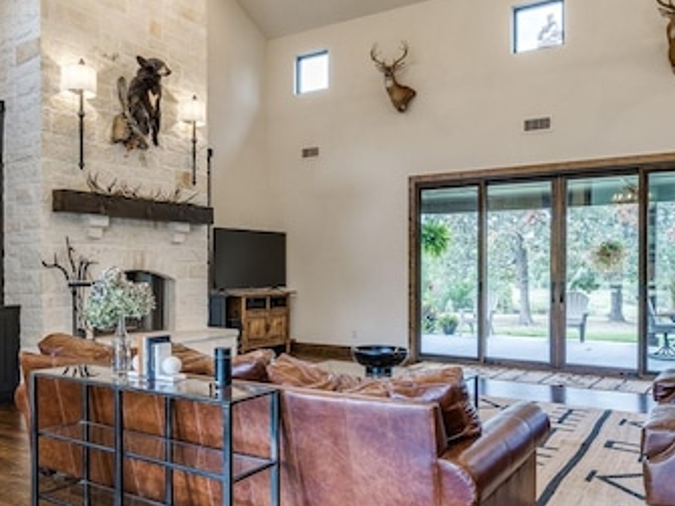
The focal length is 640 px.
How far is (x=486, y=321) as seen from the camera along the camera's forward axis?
8174mm

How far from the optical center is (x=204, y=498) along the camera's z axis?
290 centimetres

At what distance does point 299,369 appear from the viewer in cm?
282

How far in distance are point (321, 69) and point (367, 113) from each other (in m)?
1.09

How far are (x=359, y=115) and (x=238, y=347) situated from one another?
3.57m

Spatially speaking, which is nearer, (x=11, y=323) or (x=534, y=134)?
(x=11, y=323)

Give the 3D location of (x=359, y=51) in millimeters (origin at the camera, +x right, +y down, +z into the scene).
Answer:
(279, -2758, 8949)

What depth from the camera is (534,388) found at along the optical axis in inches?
266

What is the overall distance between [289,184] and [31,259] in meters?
4.46

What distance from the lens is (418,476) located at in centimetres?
240

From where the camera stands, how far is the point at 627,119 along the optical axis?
23.9 ft

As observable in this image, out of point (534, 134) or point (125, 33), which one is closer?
point (125, 33)

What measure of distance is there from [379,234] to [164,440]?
613 cm

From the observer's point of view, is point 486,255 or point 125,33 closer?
point 125,33

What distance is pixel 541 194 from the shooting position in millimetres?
7836

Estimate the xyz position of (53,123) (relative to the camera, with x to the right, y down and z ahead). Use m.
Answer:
(-2.61, -1.18, 5.75)

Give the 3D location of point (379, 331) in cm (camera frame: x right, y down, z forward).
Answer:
(55, 108, 866)

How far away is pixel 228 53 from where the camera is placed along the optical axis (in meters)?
9.00

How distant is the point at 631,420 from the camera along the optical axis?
17.5 feet

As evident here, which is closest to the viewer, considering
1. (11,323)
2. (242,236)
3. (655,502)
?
(655,502)

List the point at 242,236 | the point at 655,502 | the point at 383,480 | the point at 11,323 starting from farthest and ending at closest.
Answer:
the point at 242,236 > the point at 11,323 > the point at 655,502 > the point at 383,480

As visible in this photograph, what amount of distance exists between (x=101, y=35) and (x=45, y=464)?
431cm

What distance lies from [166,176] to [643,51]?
17.6ft
